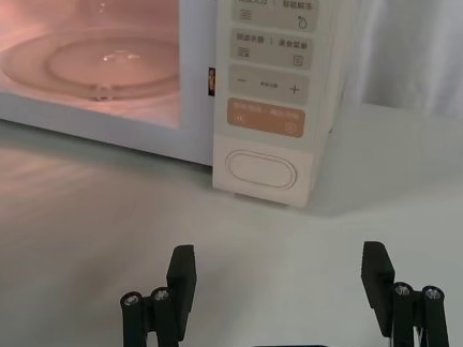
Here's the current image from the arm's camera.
(1) Find the depth of the button.
Solution: 13.2 inches
(2) how long the button in real life
Solution: 2.3 inches
(3) How far is the orange key from me, looking through this camera?
Solution: 12.4 inches
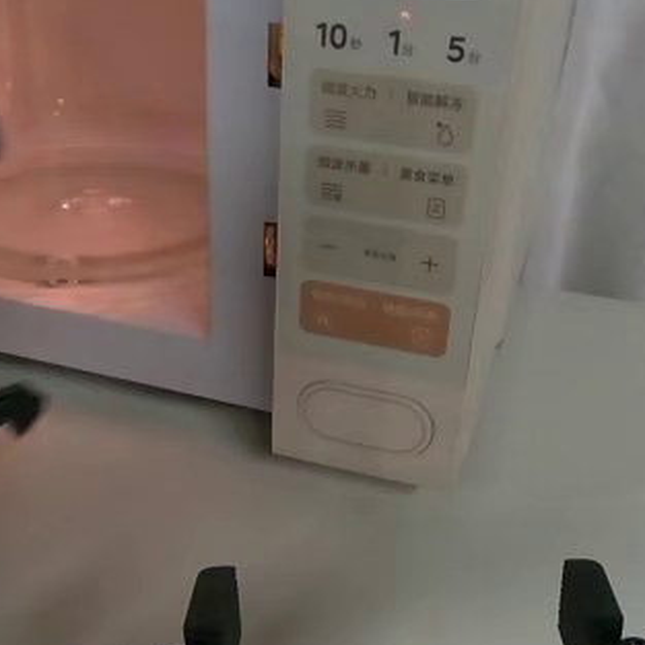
(4) Find the depth of the orange key.
Solution: 12.3 inches
(5) how long the orange key in real life
Solution: 2.3 inches
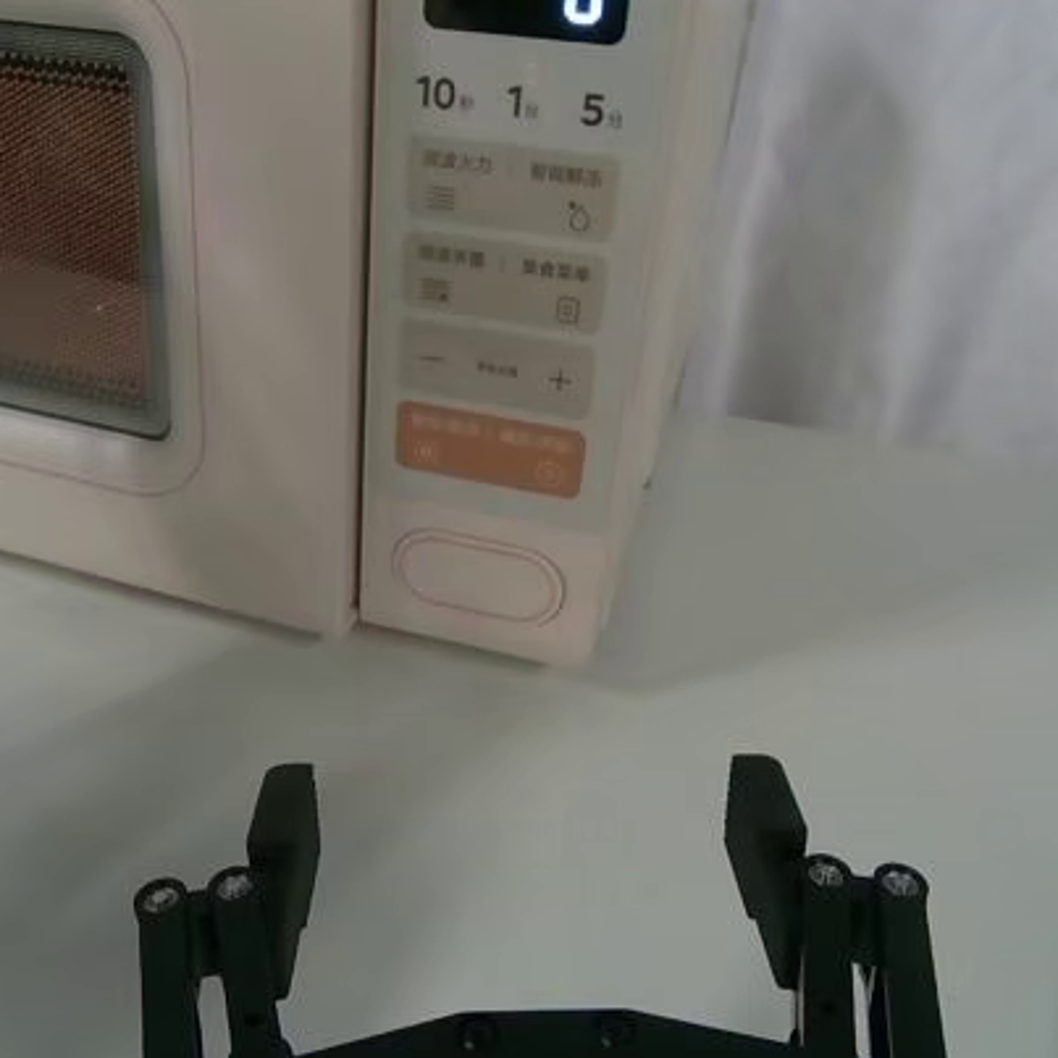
(6) Find the depth of the button.
Solution: 13.3 inches
